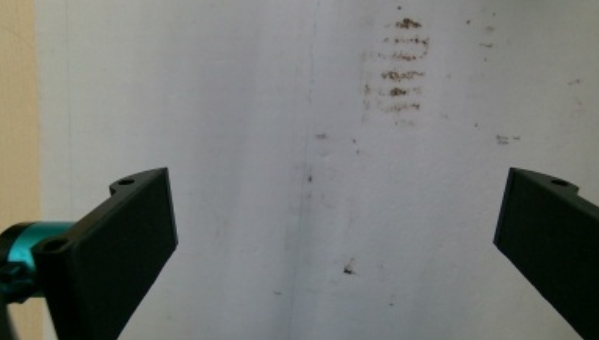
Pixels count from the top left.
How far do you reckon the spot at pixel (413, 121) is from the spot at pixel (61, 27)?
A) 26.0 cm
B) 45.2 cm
A) 26.0 cm

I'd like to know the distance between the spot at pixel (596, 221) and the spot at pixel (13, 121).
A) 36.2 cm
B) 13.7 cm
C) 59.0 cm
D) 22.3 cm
A) 36.2 cm

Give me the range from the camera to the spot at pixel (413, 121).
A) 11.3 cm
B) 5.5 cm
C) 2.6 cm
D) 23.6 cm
D) 23.6 cm

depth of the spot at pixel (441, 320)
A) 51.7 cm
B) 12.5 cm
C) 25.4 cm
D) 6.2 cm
C) 25.4 cm

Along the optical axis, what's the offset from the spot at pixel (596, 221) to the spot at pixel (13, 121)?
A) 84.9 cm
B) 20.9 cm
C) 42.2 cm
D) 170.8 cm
B) 20.9 cm

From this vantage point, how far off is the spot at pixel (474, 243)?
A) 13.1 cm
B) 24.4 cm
B) 24.4 cm

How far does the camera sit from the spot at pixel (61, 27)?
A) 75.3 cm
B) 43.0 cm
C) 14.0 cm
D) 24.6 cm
D) 24.6 cm

